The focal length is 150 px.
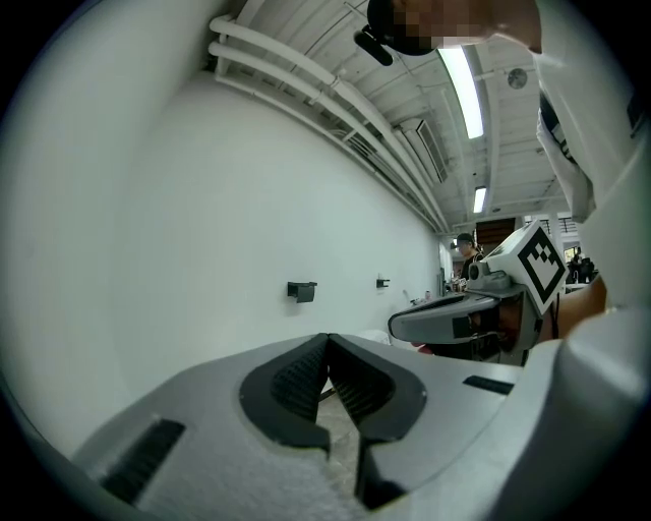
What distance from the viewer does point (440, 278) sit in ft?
13.858

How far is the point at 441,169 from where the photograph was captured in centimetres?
173.5

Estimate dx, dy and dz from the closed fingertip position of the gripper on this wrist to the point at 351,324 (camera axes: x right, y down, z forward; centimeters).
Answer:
(23.2, 56.4, 127.3)

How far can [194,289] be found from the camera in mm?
629

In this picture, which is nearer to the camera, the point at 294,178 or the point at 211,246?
the point at 211,246

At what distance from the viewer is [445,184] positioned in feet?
7.931

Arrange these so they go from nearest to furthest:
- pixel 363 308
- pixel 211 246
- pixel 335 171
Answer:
pixel 211 246
pixel 335 171
pixel 363 308

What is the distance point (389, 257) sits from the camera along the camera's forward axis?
196.6cm

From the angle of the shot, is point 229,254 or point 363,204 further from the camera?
point 363,204

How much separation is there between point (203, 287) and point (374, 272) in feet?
5.168

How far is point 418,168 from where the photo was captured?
5.723 feet

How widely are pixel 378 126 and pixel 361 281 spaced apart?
1.519 metres

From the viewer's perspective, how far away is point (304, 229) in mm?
1106

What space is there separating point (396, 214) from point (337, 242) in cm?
149.5

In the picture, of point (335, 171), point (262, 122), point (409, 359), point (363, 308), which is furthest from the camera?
point (363, 308)

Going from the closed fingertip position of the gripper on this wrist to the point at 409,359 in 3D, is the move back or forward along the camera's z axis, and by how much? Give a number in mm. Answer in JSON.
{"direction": "back", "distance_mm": 46}

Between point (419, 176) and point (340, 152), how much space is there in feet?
3.954

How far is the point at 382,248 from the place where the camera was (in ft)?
6.138

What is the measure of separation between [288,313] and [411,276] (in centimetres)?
235.8

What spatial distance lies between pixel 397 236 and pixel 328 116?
1.850 meters

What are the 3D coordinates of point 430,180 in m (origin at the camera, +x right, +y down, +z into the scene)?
(1.646, -1.241, 1.988)

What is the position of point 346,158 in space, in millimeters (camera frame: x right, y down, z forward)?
(224, -1125, 1519)

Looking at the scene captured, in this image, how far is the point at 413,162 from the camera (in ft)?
5.235

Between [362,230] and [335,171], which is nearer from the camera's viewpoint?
[335,171]

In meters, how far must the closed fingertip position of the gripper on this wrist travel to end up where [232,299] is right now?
0.848

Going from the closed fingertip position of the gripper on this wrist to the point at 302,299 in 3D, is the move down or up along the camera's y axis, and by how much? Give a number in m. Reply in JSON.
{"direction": "down", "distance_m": 0.204}

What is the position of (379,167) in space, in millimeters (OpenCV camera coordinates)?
(733, -1256, 1850)
